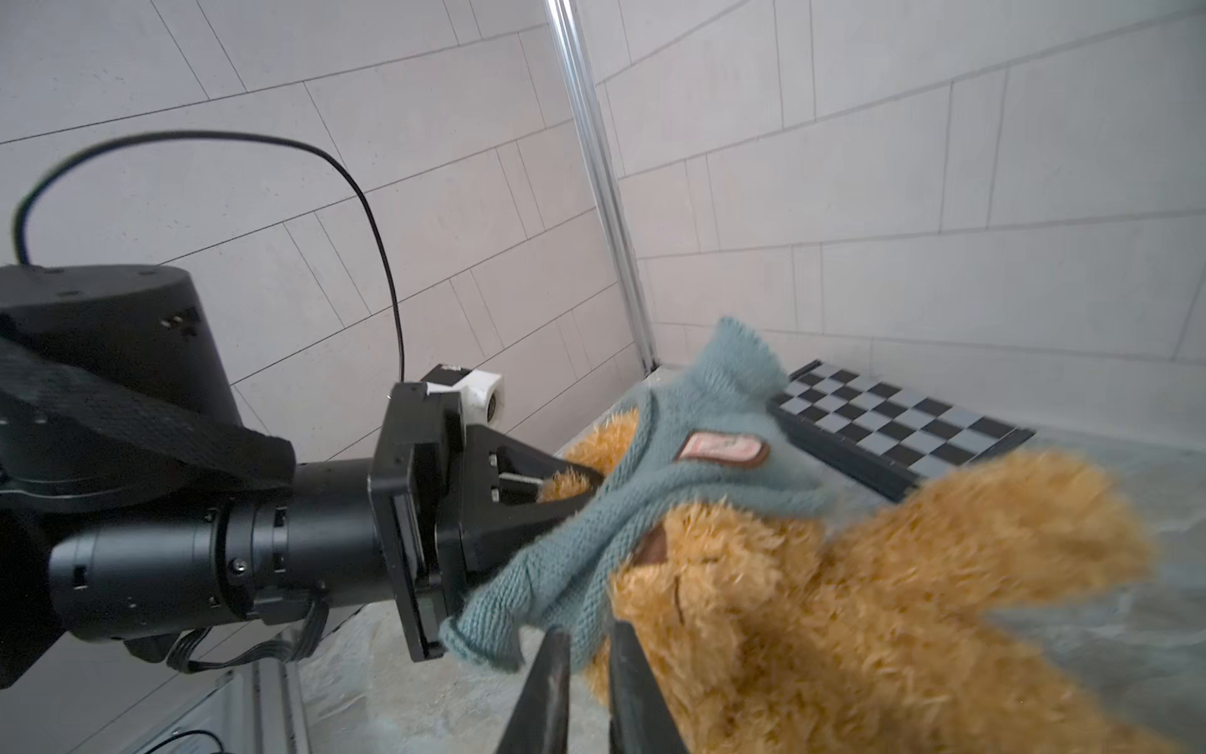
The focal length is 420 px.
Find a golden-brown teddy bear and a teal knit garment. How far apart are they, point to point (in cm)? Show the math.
Golden-brown teddy bear: pixel (814, 642), depth ~ 14.6 cm
Teal knit garment: pixel (546, 590), depth ~ 14.9 cm
Offset in the image plane ~ 9.4 cm
Depth offset = 14.9 - 14.6 = 0.3 cm
Total distance = sqrt(offset in the image plane**2 + depth offset**2) = sqrt(9.4**2 + 0.3**2) = 9.4 cm
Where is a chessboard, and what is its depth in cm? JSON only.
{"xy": [885, 433], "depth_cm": 46.1}
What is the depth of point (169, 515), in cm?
14.8
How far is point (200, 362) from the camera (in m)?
0.141
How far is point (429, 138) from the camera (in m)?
0.590
